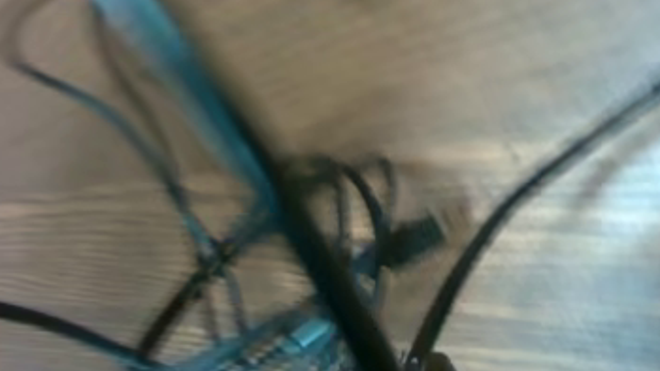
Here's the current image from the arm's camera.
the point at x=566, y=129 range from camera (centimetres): 22.4
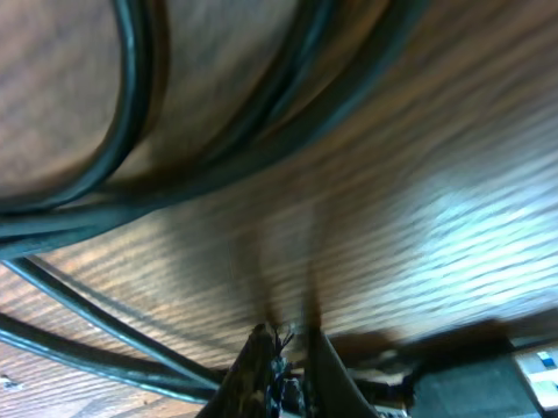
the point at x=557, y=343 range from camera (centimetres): 8.1
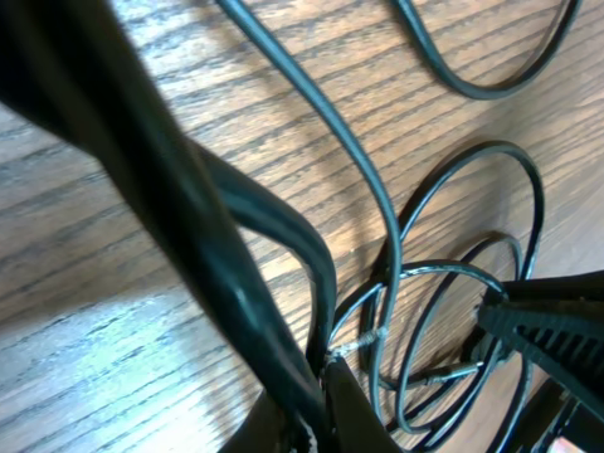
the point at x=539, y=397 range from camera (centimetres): 44.8
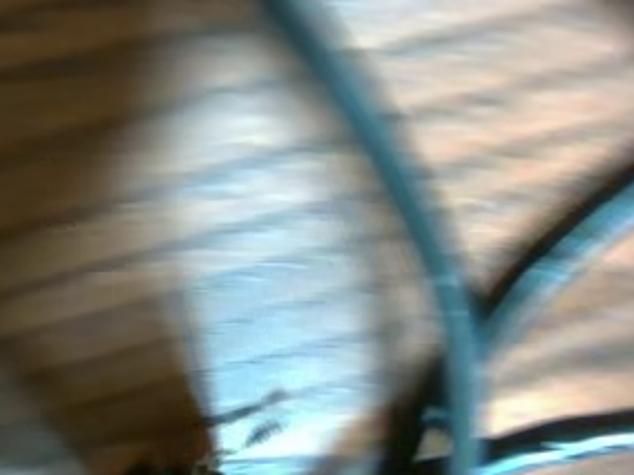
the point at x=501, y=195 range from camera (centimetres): 8.9
